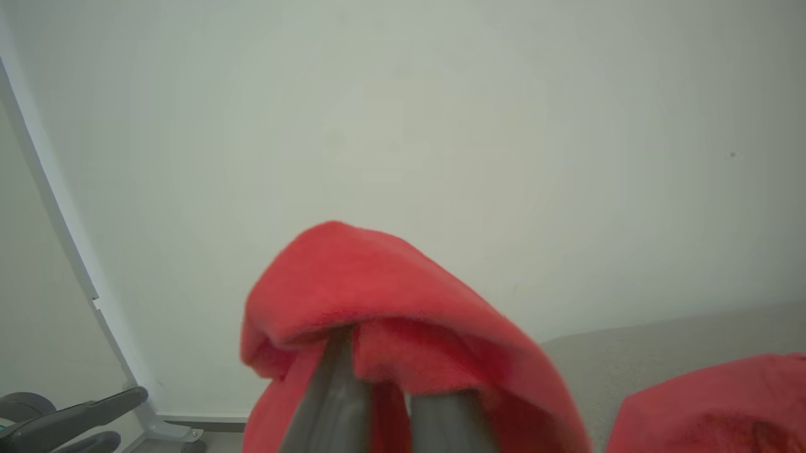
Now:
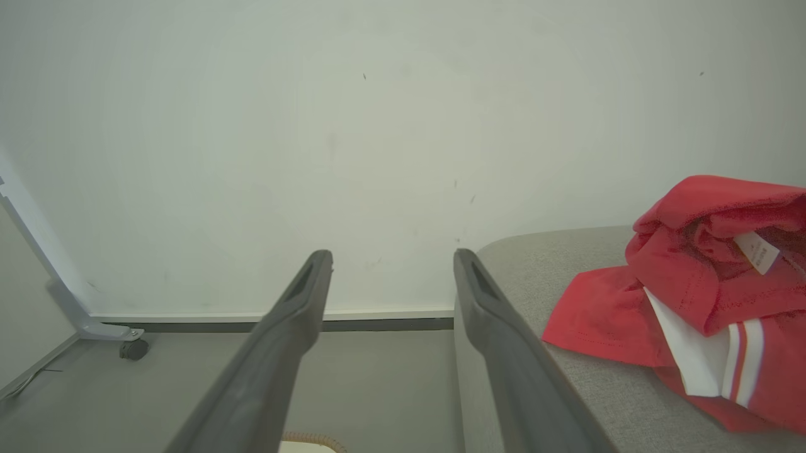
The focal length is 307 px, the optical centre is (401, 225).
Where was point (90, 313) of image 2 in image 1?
[157, 411]
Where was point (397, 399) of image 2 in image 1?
out of view
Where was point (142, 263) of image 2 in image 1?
[206, 364]
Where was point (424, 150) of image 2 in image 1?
[459, 251]
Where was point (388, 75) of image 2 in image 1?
[420, 190]
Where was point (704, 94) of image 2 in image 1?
[740, 174]
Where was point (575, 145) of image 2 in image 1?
[612, 235]
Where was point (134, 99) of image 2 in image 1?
[209, 223]
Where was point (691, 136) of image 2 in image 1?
[737, 216]
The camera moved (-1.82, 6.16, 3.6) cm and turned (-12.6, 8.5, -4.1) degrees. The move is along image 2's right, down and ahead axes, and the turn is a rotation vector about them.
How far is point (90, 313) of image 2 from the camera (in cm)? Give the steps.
In image 1: (157, 411)
Lens distortion: too large to triangulate
Depth by eye ≈ 84.4 cm
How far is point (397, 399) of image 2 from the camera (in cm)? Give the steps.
In image 1: out of view, so can't triangulate
Depth by eye ≈ 61.1 cm
